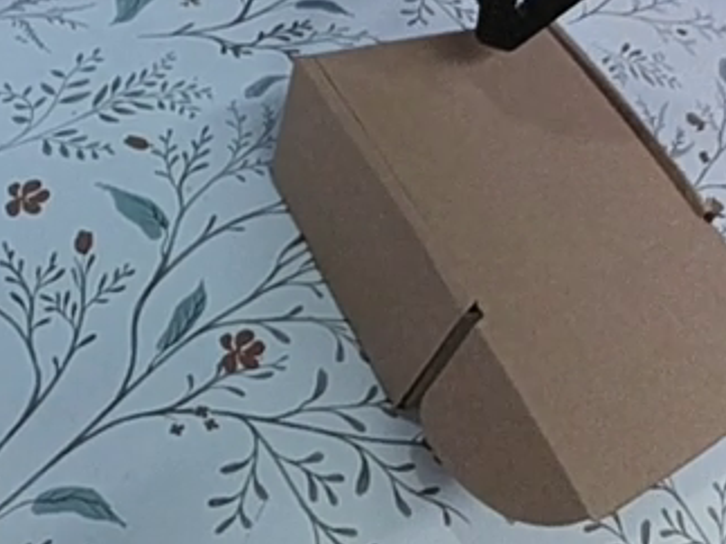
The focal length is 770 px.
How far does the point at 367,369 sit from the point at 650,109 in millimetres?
218

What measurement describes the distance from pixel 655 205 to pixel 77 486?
19.8 cm

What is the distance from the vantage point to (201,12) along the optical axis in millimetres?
326

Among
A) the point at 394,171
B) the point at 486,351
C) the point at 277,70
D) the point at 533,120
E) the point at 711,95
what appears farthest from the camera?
the point at 711,95

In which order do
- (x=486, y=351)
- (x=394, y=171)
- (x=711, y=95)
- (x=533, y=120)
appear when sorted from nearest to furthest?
1. (x=486, y=351)
2. (x=394, y=171)
3. (x=533, y=120)
4. (x=711, y=95)

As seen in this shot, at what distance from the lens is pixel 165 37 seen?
31.3 cm

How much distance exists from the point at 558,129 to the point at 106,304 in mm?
159

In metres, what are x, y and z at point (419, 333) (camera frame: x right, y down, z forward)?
(0.016, 0.018, 0.220)

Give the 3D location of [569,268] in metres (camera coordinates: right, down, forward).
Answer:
(0.059, -0.001, 0.214)

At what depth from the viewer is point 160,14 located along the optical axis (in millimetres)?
321

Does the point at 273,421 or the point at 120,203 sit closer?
the point at 273,421

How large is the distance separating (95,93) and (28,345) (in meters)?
0.114

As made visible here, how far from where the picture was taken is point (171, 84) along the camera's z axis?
0.299 metres

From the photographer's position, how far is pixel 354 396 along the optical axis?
0.244 metres

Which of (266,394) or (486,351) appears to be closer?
(486,351)

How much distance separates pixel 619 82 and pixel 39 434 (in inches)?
12.42

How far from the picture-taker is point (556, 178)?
233mm

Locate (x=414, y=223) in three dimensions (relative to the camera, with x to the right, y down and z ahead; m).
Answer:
(0.014, -0.013, 0.211)

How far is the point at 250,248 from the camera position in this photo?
0.265m

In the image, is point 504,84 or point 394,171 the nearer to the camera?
point 394,171

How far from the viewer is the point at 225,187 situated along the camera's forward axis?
0.277m

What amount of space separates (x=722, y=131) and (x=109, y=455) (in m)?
0.336

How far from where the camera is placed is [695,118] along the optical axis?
37.4 centimetres
